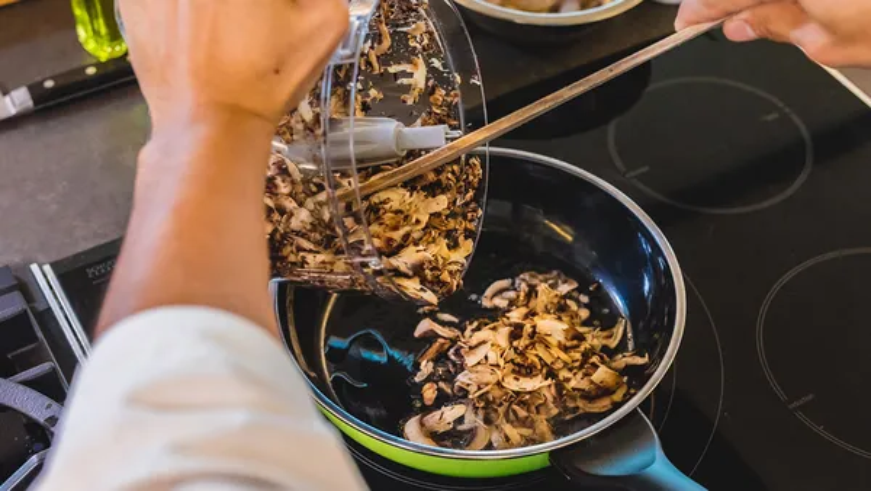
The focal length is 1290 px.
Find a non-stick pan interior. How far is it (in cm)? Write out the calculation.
Position in the image: (505, 250)
Endpoints: (302, 363), (653, 233)
Size in pixels = √((653 − 302)² + (363 − 233)²) = 374 px
True size ≈ 26.9 cm
Depth = focal length × true size / size in pixels = 1290 × 26.9 / 374 = 92.8 cm
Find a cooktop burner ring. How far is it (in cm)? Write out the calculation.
Position in the image: (723, 208)
Endpoints: (608, 151), (813, 147)
Size in pixels = √((813 − 608)² + (151 − 147)²) = 205 px
True size ≈ 16.1 cm
Depth = focal length × true size / size in pixels = 1290 × 16.1 / 205 = 101.3 cm
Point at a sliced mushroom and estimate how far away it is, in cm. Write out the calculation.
Position in the image: (524, 382)
Endpoints: (503, 382), (550, 382)
Size in pixels = 550 − 503 = 47 px
True size ≈ 3.2 cm
Depth = focal length × true size / size in pixels = 1290 × 3.2 / 47 = 87.8 cm
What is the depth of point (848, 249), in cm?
97.9
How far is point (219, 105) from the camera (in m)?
0.637
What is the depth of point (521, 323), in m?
0.910
